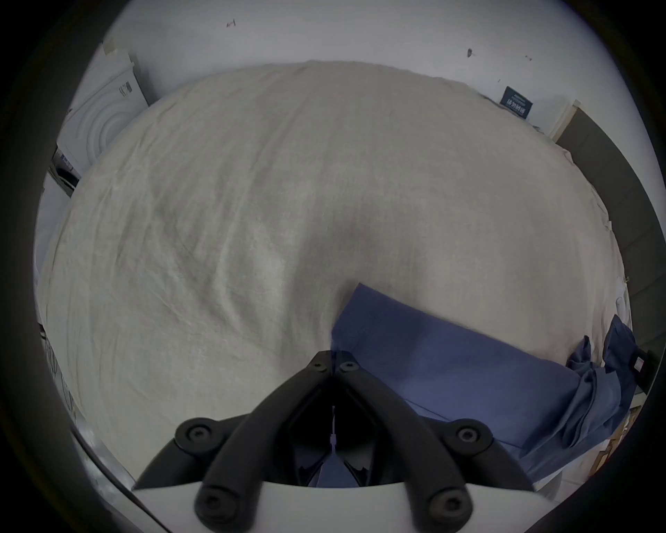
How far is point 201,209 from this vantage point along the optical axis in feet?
0.510

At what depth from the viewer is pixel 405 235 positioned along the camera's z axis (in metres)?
0.147

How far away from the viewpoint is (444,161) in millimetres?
185

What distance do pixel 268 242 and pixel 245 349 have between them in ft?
0.262

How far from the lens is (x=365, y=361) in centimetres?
11.8

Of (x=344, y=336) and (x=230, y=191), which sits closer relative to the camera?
(x=344, y=336)

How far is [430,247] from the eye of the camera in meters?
0.145

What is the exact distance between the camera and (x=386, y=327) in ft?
0.409

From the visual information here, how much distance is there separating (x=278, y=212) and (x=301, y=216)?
0.068 ft

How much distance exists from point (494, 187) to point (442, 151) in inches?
3.17

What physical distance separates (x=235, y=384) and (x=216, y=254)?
0.099 meters

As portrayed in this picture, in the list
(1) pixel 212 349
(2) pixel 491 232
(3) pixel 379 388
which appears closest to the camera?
(3) pixel 379 388

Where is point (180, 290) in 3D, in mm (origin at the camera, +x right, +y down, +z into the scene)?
(-124, 19, 128)

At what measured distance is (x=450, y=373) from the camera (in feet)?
0.380

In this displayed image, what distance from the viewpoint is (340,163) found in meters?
0.174

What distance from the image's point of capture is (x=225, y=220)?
15.0 cm

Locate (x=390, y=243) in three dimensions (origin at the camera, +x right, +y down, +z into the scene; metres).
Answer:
(0.043, -0.018, 0.145)

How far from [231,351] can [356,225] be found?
130 mm

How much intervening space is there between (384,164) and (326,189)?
0.069 meters

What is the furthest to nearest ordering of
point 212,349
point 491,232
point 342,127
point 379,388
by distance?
point 342,127, point 491,232, point 212,349, point 379,388

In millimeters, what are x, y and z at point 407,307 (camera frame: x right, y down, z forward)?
(51, 28, 128)

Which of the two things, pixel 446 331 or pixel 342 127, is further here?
pixel 342 127

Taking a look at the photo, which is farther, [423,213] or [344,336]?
[423,213]
